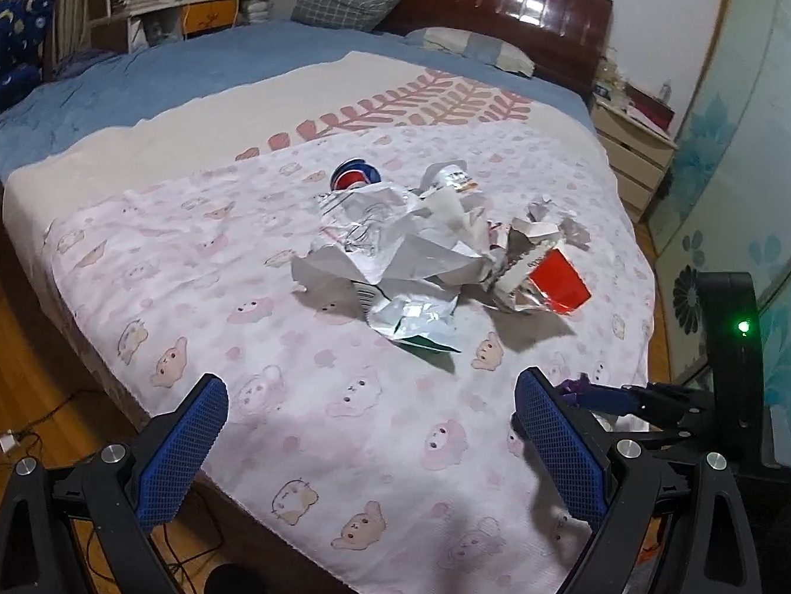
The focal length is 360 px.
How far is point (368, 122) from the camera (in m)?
0.605
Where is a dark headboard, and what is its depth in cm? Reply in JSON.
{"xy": [554, 19], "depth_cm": 129.4}
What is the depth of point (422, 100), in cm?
76.9
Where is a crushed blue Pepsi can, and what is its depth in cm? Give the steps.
Location: (355, 173)
Endpoints: (330, 179), (375, 168)
Span in pixels = √((375 - 330)² + (179 - 168)²) = 46 px
Physical span ≈ 5.0 cm
Depth = focal length · physical span / span in pixels = 360 · 5.0 / 46 = 39.1 cm
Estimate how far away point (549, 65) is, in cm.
141.8
